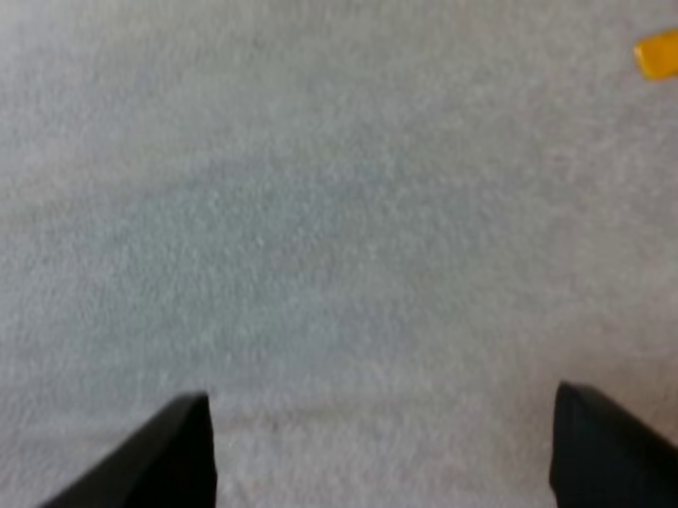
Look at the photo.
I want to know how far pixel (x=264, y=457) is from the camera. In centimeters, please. 38.1 cm
